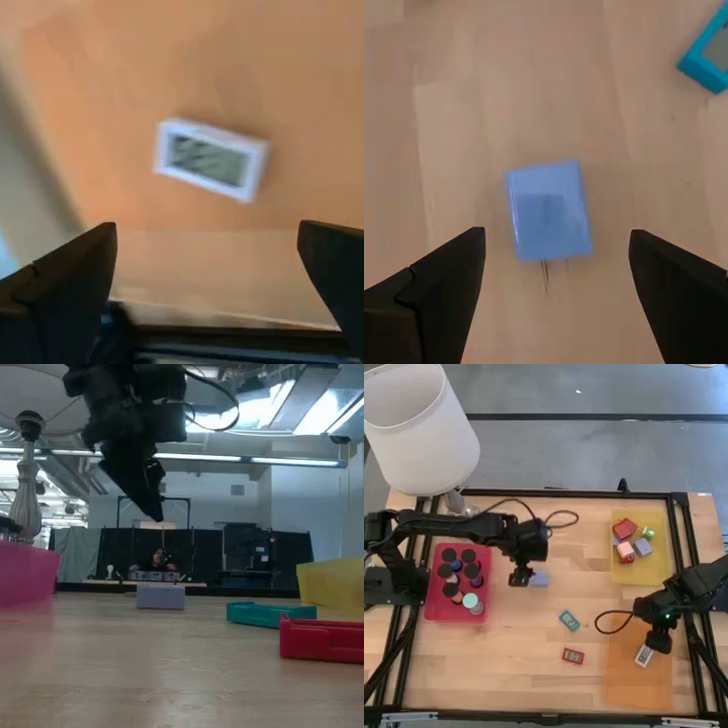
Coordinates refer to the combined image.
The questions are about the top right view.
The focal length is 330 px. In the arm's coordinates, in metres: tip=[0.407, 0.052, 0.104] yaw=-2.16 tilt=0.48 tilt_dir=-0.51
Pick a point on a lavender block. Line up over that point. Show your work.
Lavender block: at (547, 210)
Where the gripper would land: (550, 236)
Offset right in the image ≈ -0.001 m
Offset up in the image ≈ 0.014 m
Image right, in the arm's axes = (cos(yaw), sin(yaw)) = (cos(-2.16), sin(-2.16)) = (-0.556, -0.831)
Image up, in the arm's axes = (-sin(yaw), cos(yaw)) = (0.831, -0.556)
Move = offset right * image right + offset up * image up = -0.001 * (-0.556, -0.831) + 0.014 * (0.831, -0.556) = (0.012, -0.007) m
New position = tip + move = (0.407, 0.052) + (0.012, -0.007) = (0.419, 0.045) m
Length of the move = sqrt(0.012^2 + (-0.007)^2) = 0.014 m
Lined up before the move (within 0.02 m)? 0.014 < 0.02, so yes
